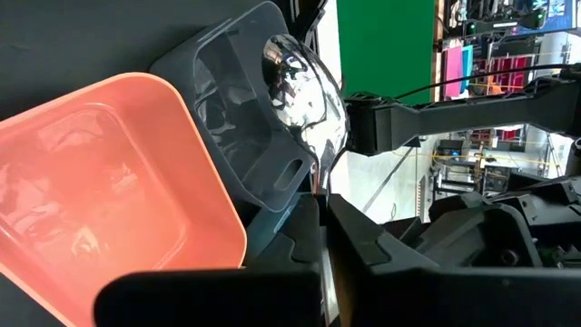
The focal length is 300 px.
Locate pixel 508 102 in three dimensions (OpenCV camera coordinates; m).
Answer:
(0.290, -0.080, 0.387)

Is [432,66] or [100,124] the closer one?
[100,124]

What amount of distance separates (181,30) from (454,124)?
367 mm

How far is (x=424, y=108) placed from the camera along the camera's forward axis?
0.412 metres

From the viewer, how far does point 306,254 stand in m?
0.063

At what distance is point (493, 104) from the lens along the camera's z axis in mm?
391

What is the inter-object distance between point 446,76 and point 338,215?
6.028 feet

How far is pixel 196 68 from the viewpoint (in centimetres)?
32.6

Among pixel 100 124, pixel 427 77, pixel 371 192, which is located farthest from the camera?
pixel 371 192

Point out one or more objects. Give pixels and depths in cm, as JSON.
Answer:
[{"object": "silver spoon", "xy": [304, 82], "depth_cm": 10.3}, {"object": "dark bin", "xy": [245, 136], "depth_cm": 40.4}, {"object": "salmon bin", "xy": [100, 173], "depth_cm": 25.4}]

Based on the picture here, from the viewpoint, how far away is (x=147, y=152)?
282 mm

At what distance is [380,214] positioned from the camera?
139.56 inches

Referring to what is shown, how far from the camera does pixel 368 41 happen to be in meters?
1.473

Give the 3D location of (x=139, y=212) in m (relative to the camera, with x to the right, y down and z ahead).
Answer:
(-0.145, 0.048, 0.286)

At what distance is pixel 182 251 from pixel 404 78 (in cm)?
141.9

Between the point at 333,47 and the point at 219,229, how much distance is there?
0.419 meters

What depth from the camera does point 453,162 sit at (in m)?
4.319

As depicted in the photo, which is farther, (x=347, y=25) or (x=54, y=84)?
(x=347, y=25)
